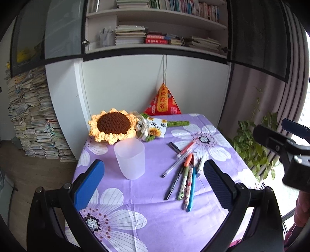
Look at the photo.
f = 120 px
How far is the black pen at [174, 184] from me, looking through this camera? 29.1 cm.
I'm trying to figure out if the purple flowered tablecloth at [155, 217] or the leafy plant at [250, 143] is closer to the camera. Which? The purple flowered tablecloth.
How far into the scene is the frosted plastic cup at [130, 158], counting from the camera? 25.3 cm.
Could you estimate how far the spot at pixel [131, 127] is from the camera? 45.3 cm.
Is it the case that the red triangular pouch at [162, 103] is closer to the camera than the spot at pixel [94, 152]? No.
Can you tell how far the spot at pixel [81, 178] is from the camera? 7.5 cm.
